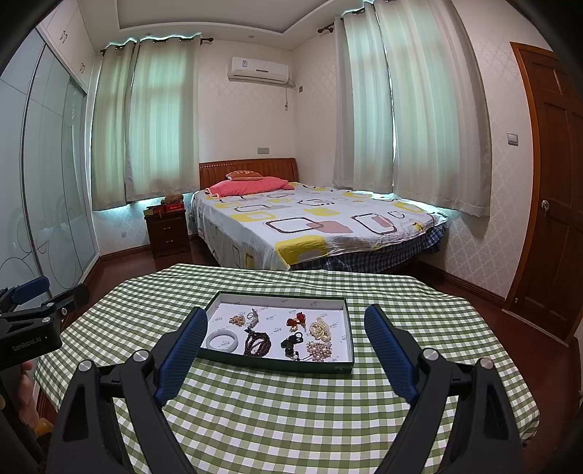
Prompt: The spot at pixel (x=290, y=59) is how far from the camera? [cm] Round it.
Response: I'd estimate 241 cm.

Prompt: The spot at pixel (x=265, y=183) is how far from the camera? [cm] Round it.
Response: I'd estimate 242 cm.

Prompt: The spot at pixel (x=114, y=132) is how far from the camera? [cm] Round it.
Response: I'd estimate 167 cm.

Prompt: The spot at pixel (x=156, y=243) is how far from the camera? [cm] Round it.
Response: I'd estimate 211 cm.

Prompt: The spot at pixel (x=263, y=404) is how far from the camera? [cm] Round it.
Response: I'd estimate 30 cm.

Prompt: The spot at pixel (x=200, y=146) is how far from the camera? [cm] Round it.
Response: I'd estimate 240 cm.

